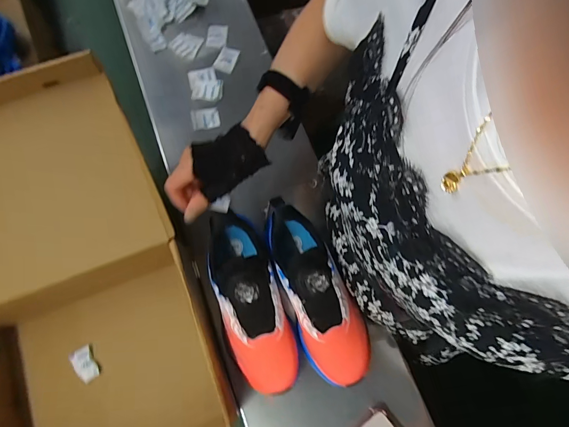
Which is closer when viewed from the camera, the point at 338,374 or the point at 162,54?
the point at 338,374

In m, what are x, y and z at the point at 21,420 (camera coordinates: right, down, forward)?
(-0.358, 0.281, 0.483)

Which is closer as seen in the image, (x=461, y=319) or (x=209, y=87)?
(x=461, y=319)

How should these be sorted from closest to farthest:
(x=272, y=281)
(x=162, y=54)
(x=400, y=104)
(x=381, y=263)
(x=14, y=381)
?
(x=400, y=104)
(x=381, y=263)
(x=272, y=281)
(x=14, y=381)
(x=162, y=54)

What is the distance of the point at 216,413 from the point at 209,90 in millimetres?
494

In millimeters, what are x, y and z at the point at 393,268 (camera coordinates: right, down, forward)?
(88, 44, 292)

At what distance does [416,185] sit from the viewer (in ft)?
0.773

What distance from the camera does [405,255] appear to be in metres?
0.271

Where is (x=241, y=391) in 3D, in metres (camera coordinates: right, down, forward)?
(-0.060, 0.246, 0.497)

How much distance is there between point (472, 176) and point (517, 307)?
0.090 meters

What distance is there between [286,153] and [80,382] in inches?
18.42

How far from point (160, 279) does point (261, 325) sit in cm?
19.2

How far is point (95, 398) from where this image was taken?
0.505 m

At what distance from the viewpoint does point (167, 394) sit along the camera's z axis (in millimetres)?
515

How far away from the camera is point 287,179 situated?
2.138 ft

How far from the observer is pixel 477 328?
247 mm

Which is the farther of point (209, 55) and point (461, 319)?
point (209, 55)

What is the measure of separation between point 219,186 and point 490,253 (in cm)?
29.3

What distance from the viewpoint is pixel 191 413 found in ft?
1.651

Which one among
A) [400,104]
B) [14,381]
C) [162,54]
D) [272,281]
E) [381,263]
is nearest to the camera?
[400,104]

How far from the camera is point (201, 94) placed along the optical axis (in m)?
0.608

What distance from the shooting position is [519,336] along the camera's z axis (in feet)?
0.762

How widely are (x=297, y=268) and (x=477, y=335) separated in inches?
8.35
